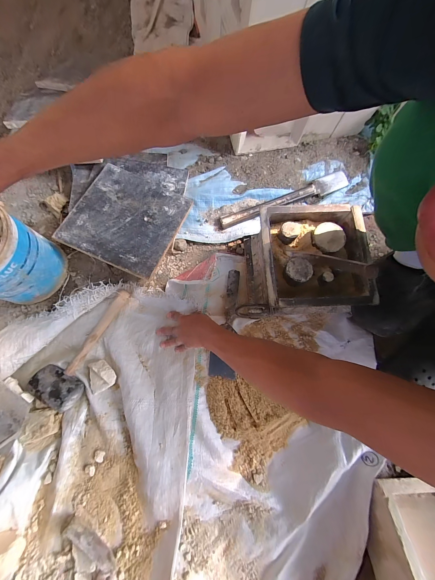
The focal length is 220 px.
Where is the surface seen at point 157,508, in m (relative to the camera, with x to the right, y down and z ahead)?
(-0.122, 0.446, 0.455)

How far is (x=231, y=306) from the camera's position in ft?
1.824

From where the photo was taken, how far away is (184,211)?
583mm

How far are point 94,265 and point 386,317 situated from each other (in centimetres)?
72.7

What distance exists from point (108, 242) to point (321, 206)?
509 mm

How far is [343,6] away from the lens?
0.158m

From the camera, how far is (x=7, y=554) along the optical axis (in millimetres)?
395

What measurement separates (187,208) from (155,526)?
0.707 metres

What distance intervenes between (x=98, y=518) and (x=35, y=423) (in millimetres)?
234

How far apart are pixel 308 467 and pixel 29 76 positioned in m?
1.353

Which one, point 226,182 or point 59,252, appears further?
point 226,182

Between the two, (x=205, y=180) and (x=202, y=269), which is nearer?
(x=202, y=269)

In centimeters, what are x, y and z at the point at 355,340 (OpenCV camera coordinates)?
(33.1, 12.2, 53.5)

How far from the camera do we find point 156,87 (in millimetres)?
208

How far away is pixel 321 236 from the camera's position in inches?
20.14

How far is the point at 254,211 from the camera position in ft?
2.070

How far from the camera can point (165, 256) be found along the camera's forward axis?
0.616 metres

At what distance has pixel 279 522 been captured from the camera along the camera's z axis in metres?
0.445

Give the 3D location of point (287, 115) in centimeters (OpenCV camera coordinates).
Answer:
(6.6, -16.3, 20.9)

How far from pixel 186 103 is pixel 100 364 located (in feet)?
1.703

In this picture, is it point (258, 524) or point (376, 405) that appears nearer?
point (376, 405)
